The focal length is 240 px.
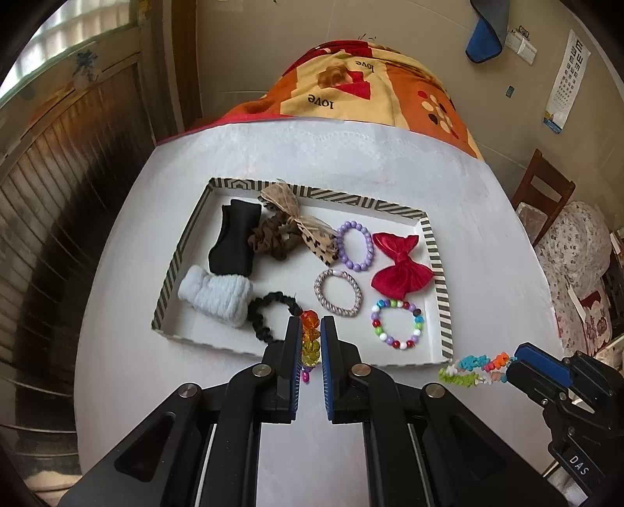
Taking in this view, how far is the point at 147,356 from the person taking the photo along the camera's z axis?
0.694ft

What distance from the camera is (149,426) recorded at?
4.7 cm

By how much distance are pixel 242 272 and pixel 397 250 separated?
0.204 m

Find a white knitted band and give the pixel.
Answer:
[214, 296]

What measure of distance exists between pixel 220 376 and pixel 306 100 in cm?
47.2

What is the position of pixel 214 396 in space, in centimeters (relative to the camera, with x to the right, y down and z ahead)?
(-3.6, 5.0, 7.3)

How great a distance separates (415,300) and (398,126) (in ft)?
1.125

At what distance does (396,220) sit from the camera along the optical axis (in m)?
0.363

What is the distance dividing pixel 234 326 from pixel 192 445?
0.194 meters

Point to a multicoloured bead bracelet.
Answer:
(396,323)

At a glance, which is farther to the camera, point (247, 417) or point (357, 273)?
point (357, 273)

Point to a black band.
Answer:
[234, 238]

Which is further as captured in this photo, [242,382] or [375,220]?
[375,220]

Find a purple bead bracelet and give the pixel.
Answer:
[355,245]

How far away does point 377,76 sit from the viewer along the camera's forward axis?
465mm

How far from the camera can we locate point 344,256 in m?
0.309

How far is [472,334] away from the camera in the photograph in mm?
283

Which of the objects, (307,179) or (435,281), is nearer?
(435,281)

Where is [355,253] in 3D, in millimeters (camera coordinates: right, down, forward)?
(59, -11, 323)

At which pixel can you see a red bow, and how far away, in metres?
[401,261], 0.302 metres

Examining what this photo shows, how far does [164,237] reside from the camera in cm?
29.2

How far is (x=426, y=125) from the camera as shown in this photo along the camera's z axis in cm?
42.4

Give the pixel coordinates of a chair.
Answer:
(542, 191)
